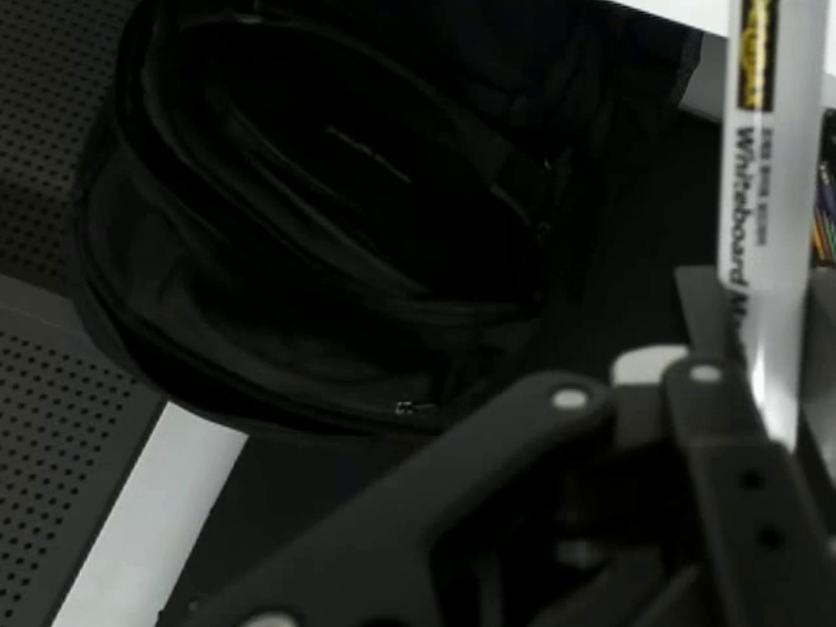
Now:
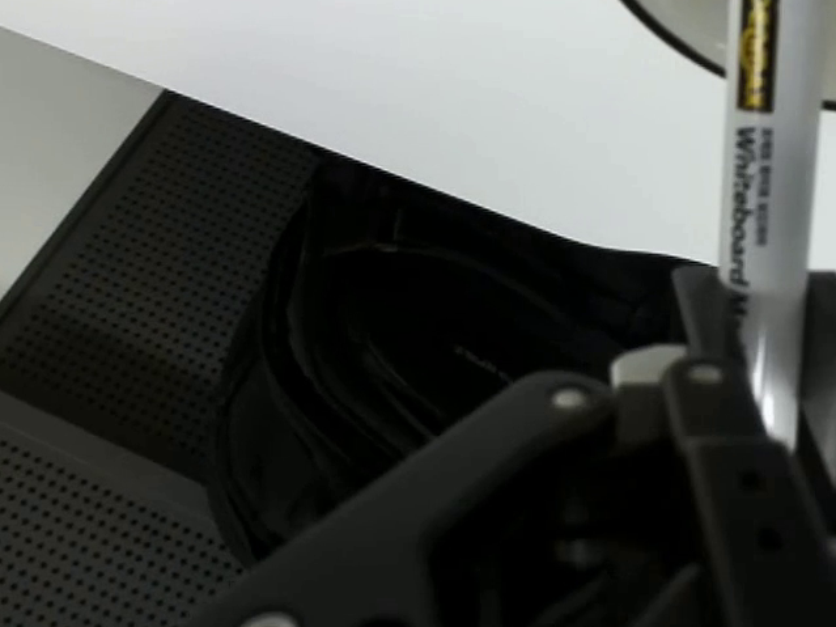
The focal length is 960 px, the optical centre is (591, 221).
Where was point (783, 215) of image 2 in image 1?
moved
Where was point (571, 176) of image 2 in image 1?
out of view
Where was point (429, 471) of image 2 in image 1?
on the gripper
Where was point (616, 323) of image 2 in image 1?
[494, 114]
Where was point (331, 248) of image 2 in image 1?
[186, 19]
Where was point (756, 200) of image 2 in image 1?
moved
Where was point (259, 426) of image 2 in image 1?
[120, 210]
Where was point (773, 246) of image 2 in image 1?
moved
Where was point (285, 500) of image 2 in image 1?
[154, 281]
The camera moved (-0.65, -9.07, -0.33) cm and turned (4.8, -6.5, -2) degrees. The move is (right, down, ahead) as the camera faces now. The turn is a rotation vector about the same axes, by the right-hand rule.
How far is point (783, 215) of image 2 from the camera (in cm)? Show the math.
Same point in image 1: it moved, so can't triangulate
Depth ≈ 15.0 cm
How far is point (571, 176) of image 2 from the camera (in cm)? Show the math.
Same point in image 1: out of view, so can't triangulate
Depth ≈ 44.6 cm
